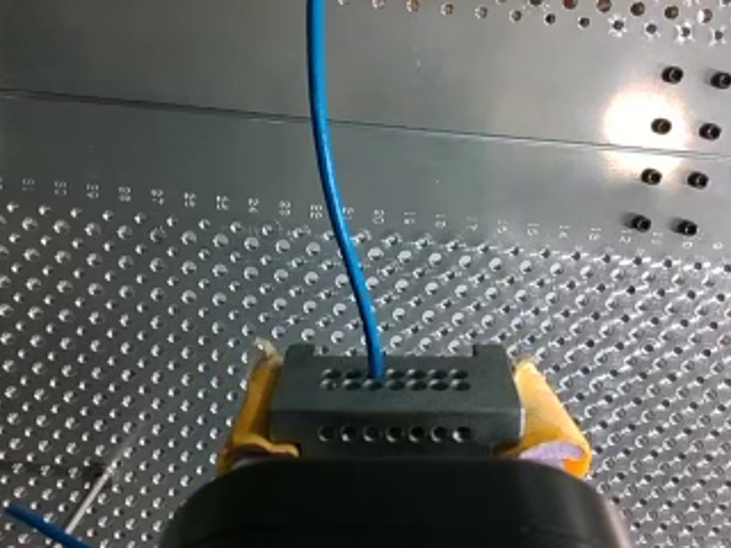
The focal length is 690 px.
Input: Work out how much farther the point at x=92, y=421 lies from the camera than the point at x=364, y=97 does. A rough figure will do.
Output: Close to 7 cm.
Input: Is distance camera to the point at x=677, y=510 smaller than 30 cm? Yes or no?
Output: no
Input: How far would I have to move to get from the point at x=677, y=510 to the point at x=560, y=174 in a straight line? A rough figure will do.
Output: My estimate is 27 cm.
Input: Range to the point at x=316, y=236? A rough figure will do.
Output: Estimated at 44 cm.
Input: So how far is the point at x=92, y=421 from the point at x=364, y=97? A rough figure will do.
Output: It comes to 29 cm.
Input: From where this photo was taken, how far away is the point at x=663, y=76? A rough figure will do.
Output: Roughly 41 cm.
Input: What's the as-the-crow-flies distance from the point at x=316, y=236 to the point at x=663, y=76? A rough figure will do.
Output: Roughly 23 cm.
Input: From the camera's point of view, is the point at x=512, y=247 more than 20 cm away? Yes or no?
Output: yes
